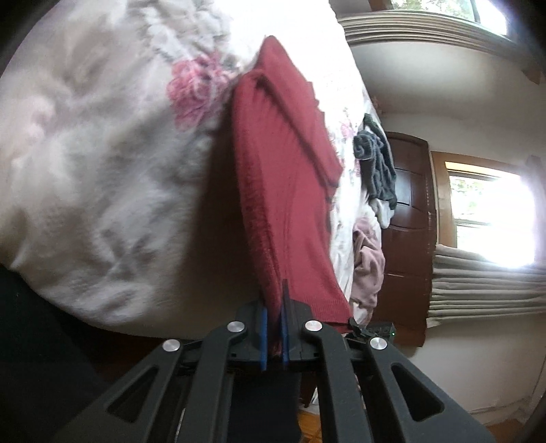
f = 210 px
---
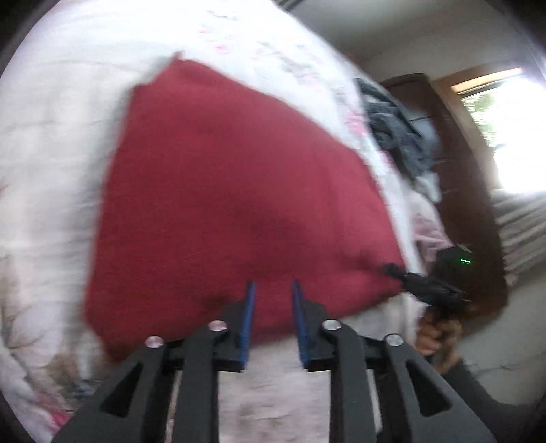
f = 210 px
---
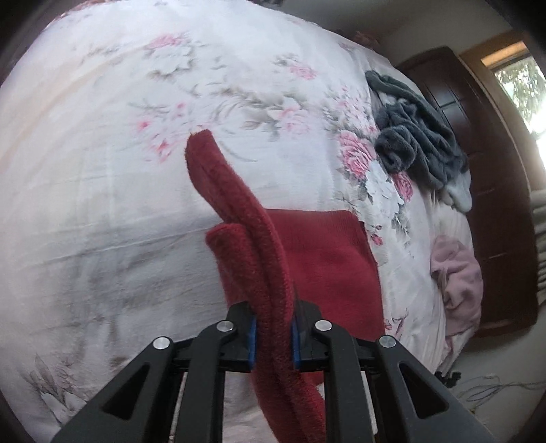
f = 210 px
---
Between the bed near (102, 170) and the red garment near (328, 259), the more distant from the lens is the red garment.
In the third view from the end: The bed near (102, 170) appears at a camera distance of 0.119 metres.
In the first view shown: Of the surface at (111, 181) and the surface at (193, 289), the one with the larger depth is the surface at (193, 289).
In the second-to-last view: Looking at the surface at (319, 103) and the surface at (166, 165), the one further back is the surface at (319, 103).
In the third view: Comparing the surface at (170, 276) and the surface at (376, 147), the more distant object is the surface at (376, 147).
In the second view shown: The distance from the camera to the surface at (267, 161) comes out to 0.190 metres.
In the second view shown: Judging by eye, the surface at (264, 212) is 0.168 metres from the camera.
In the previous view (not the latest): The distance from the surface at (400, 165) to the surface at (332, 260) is 0.737 metres.
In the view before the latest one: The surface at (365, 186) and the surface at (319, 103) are 0.227 metres apart.
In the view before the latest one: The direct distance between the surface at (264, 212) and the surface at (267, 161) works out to 0.055 metres.
